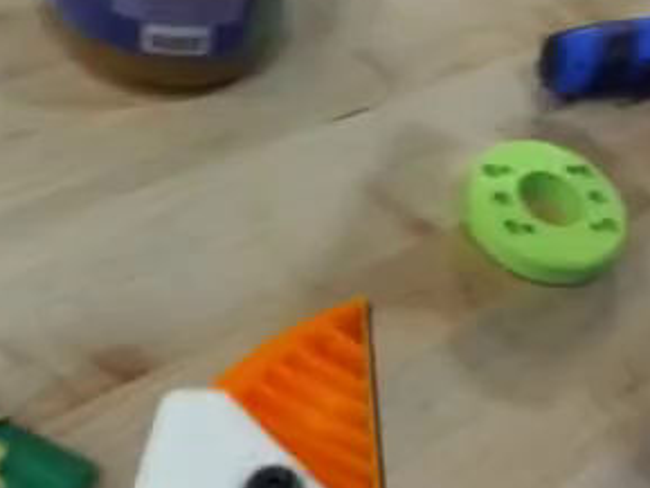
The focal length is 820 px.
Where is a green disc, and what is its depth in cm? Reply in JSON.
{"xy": [545, 201], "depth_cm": 45.4}
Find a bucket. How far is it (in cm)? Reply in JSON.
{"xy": [165, 3], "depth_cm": 38.9}
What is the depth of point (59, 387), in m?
0.338
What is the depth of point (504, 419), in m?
0.377
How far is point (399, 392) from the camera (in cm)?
37.3
